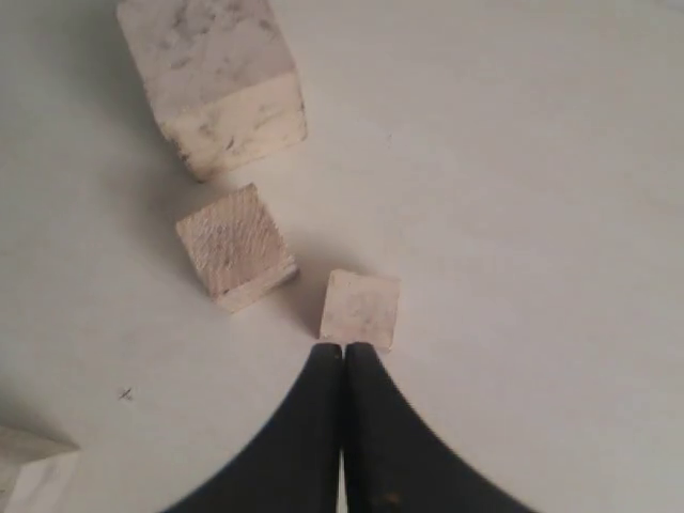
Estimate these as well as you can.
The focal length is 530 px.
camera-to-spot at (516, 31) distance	14.4 in
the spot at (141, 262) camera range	13.2 in
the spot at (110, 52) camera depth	14.6 in
